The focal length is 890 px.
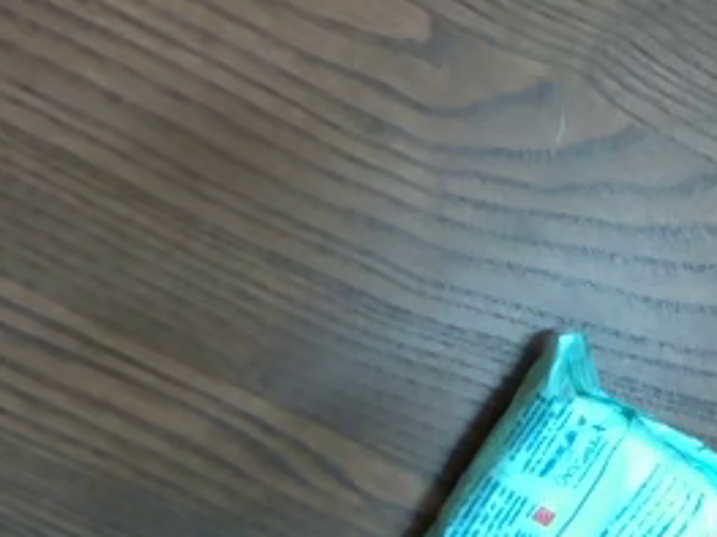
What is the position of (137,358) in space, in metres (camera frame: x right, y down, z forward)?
(-0.063, 0.026, 0.260)

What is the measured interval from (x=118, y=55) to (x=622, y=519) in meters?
0.192

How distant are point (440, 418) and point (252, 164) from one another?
0.092m

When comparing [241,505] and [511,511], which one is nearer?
[511,511]

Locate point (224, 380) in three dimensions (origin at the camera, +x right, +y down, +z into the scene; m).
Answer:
(-0.038, 0.033, 0.260)

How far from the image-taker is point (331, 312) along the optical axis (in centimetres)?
26.2

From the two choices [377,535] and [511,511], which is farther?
[377,535]

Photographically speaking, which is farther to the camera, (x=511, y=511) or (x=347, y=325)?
(x=347, y=325)

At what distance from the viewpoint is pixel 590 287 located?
0.263 meters

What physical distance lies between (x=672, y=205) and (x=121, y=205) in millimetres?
162

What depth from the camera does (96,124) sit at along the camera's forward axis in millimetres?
264

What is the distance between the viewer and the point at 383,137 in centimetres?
26.5

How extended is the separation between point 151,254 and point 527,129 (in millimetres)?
116

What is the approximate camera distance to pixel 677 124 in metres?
0.267

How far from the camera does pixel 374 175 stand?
265mm

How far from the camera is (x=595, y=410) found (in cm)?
23.2

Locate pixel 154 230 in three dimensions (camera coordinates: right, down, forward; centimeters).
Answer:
(-5.8, -1.0, 26.2)

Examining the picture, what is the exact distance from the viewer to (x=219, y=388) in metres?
0.259

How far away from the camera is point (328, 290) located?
0.262 meters

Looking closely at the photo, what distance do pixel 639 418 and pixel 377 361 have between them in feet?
0.252

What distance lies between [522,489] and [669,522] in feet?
0.135
